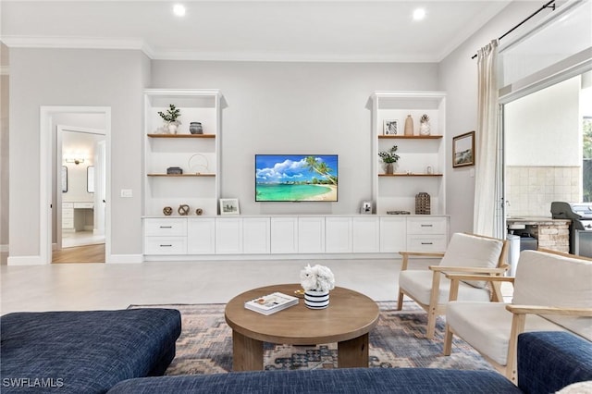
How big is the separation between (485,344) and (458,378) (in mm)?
628

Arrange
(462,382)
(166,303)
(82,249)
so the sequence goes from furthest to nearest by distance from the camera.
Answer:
(82,249)
(166,303)
(462,382)

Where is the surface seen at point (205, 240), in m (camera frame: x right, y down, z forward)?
(-1.39, 0.68, 4.66)

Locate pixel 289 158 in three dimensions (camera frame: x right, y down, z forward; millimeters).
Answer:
(-114, -630, 4957)

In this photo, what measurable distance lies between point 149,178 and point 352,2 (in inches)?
153

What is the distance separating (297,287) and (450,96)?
13.7ft

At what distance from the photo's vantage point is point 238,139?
5.06 m

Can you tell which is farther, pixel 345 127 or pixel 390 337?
pixel 345 127

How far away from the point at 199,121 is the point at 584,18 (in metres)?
4.78

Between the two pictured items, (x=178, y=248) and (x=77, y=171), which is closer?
(x=178, y=248)

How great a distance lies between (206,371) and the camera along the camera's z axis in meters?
1.76

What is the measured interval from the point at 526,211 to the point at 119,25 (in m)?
6.28

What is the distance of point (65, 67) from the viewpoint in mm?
4543

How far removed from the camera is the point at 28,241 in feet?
14.8

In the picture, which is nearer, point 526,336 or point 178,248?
point 526,336

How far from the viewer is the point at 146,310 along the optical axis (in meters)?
1.72

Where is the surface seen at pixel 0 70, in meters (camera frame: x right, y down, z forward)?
(-4.75, -2.03, 4.86)

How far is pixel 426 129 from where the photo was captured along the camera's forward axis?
4.96 meters

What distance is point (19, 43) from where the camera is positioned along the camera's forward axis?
14.6ft

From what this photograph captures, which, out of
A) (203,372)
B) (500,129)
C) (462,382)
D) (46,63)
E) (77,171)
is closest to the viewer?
(462,382)

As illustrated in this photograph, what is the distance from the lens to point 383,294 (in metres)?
3.17

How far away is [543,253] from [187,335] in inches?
94.3

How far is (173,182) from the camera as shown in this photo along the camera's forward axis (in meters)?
4.99
